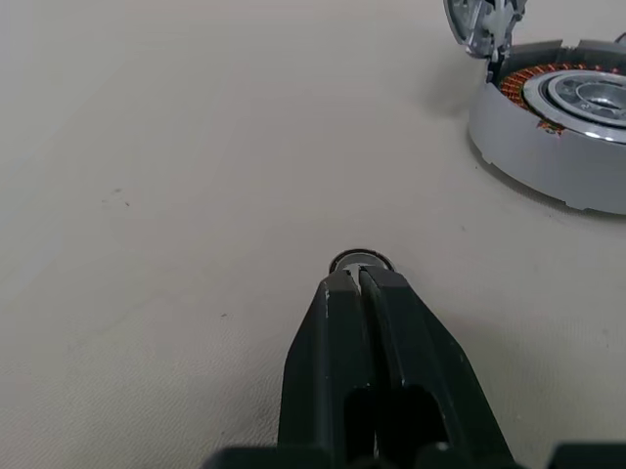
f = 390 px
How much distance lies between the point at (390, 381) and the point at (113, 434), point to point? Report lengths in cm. 6.6
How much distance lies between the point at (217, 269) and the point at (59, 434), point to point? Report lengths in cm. 5.4
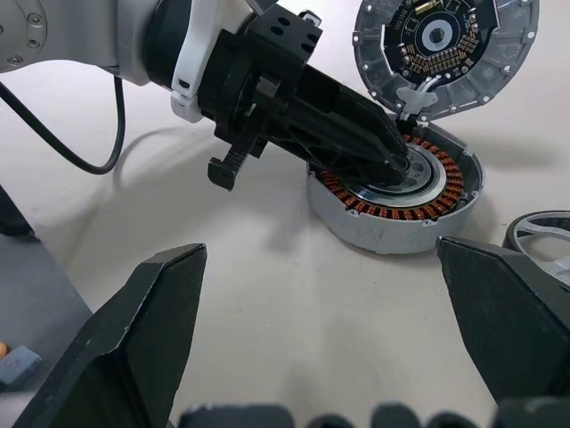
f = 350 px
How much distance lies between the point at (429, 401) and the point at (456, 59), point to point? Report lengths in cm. 17.5
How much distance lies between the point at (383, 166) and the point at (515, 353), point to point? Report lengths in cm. 11.5
